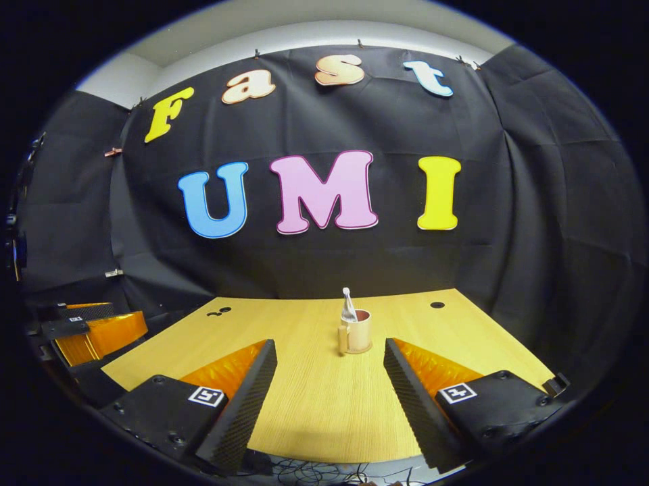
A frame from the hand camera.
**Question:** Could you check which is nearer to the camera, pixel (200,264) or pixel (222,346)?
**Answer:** Pixel (222,346)

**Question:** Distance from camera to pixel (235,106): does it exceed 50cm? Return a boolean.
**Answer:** True

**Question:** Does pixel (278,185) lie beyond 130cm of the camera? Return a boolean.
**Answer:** False

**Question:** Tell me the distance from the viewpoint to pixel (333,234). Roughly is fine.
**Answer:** 78cm

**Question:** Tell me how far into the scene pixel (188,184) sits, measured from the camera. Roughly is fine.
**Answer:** 72cm

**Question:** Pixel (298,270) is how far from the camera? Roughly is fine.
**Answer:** 84cm

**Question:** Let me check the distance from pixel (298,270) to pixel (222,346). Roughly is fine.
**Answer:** 44cm

